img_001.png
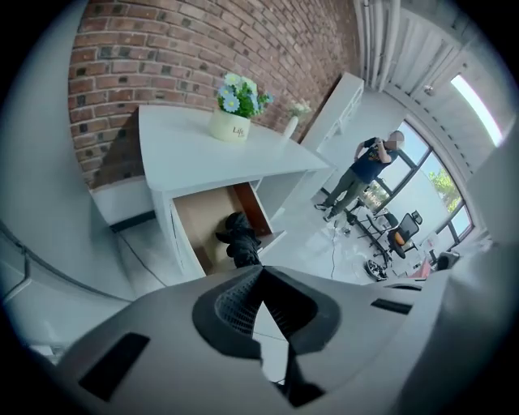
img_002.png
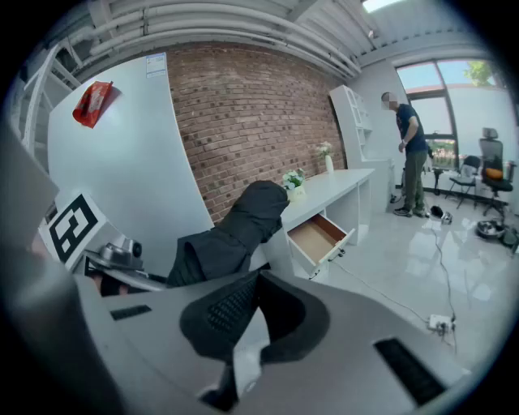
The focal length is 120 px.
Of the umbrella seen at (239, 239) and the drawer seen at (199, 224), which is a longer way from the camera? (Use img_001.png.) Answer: The drawer is the more distant one.
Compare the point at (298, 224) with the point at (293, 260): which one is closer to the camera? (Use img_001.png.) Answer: The nearer one is the point at (293, 260).
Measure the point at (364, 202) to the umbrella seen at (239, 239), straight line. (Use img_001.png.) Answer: It comes to 327.3 cm.
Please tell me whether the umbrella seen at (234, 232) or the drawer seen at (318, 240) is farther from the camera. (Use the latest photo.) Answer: The drawer, it's more distant.
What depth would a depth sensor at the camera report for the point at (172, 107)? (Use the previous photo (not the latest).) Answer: 40.8 cm from the camera.
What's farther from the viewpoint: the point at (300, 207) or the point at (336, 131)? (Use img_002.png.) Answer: The point at (336, 131) is further.
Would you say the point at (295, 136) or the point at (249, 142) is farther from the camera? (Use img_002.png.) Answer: The point at (295, 136).
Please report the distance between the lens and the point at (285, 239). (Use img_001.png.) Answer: Somewhere near 119.7 cm.
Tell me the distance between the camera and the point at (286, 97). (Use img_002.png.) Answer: Approximately 108.1 cm.
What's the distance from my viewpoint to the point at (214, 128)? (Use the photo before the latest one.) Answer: Depth: 29.7 cm.
